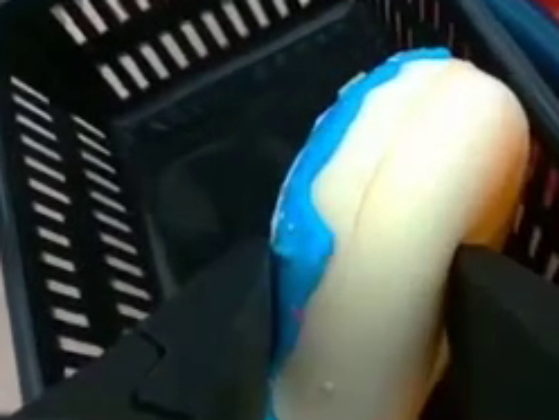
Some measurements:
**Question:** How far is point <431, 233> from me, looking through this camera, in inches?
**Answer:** 3.7 inches.

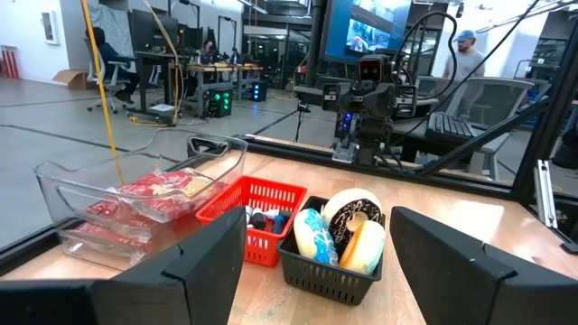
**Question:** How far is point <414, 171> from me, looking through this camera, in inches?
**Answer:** 28.1 inches.

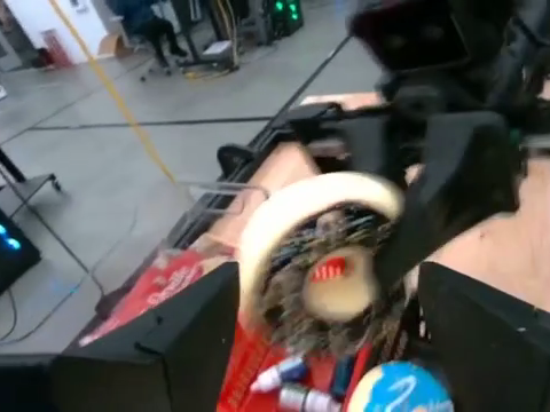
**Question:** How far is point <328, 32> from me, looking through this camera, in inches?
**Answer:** 168.0 inches.

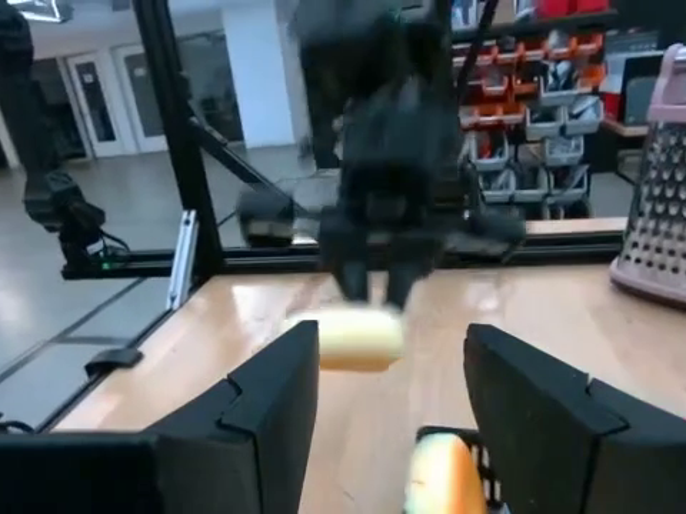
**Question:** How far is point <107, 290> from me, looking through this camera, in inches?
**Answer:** 113.5 inches.

